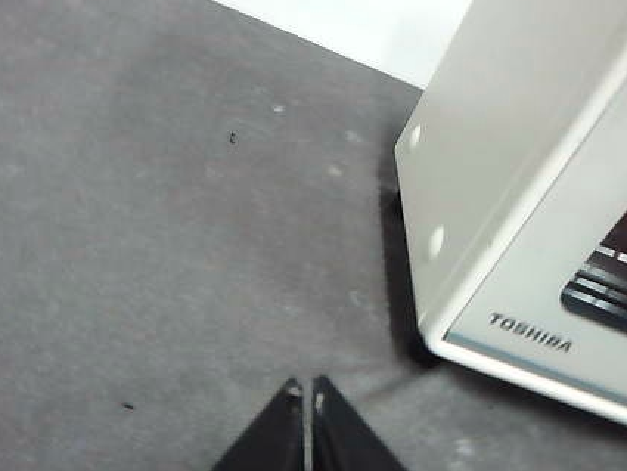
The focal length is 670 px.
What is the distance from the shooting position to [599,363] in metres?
0.315

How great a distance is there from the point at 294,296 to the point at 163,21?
0.344 m

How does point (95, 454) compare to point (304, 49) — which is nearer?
point (95, 454)

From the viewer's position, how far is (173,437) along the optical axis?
0.250 metres

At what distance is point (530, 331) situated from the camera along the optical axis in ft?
1.003

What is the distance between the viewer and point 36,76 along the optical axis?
0.421m

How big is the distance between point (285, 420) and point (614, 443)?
32.1 centimetres

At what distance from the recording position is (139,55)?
508 mm

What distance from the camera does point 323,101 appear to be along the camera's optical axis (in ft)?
1.928

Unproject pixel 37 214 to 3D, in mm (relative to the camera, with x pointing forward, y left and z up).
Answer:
(318, 131, 10)

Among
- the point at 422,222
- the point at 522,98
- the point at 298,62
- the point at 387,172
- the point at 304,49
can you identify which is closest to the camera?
the point at 522,98

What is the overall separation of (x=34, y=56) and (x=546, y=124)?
1.094ft

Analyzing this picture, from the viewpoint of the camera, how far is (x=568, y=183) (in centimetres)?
26.4

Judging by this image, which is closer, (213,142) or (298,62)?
(213,142)

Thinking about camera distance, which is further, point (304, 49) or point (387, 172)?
point (304, 49)

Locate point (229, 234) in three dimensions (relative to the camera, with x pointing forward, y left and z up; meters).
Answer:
(0.369, 0.046, 0.001)

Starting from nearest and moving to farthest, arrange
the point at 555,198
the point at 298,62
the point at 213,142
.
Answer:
the point at 555,198 < the point at 213,142 < the point at 298,62

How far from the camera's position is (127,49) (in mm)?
509

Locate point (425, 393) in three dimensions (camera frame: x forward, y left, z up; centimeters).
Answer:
(32.9, -5.5, -7.7)

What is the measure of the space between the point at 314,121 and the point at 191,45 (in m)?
0.127

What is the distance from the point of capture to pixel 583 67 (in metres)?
0.255

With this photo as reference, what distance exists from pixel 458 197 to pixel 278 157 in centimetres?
17.1

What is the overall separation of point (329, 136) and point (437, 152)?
160mm
